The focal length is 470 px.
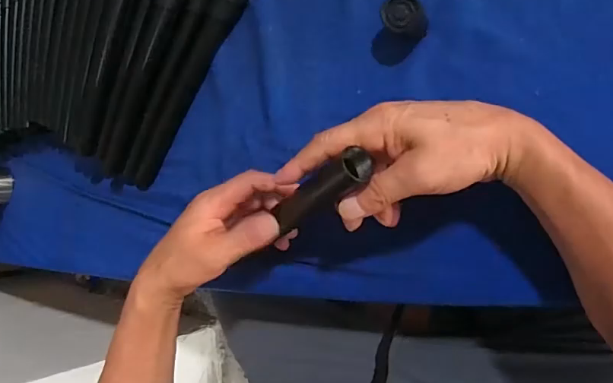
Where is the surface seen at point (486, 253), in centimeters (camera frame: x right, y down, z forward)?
(14.4, 4.7, 34.7)

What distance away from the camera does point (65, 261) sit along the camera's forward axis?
0.63 m

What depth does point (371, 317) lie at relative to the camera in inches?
21.67

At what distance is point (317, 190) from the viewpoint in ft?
1.19

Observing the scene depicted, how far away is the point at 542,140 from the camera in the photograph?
26.9cm

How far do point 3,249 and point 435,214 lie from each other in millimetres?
820

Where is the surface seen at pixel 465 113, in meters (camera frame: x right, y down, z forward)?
(0.102, -0.049, 0.282)

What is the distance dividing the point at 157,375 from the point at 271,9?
0.37 meters

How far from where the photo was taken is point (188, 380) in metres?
1.25

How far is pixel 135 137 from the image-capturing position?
51.7 cm

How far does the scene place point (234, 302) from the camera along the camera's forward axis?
617 millimetres

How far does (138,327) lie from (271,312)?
24.7cm

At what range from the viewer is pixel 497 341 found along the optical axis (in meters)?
0.44

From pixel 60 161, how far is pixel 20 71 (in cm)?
15.9

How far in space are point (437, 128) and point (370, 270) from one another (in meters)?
0.17

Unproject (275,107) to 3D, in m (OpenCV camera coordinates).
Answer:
(-0.029, -0.082, 0.447)

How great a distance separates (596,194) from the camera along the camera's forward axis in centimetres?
25.2
